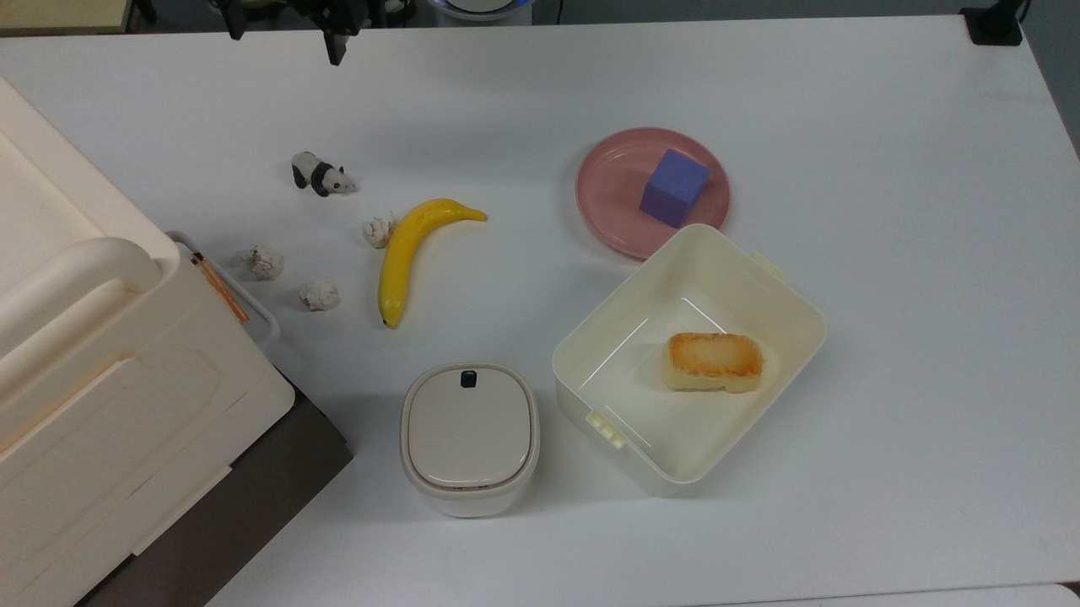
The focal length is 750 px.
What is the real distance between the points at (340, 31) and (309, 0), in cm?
3.3
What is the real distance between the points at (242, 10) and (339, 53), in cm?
9.5
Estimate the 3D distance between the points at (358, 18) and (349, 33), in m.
0.016
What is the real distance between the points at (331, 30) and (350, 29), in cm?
1.9
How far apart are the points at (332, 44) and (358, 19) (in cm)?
3.7
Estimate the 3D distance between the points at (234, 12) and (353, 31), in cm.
11.7
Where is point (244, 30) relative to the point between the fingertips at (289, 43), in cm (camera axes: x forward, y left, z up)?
0.1, 4.1, 1.1
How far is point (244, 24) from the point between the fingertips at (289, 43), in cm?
4.2
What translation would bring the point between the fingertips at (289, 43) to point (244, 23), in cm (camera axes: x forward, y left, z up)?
-0.3, 3.9, 1.7
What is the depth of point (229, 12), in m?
0.637
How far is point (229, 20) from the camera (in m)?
0.645
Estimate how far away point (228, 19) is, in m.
0.644
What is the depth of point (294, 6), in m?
0.598
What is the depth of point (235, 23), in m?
0.652
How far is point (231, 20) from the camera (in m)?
0.644
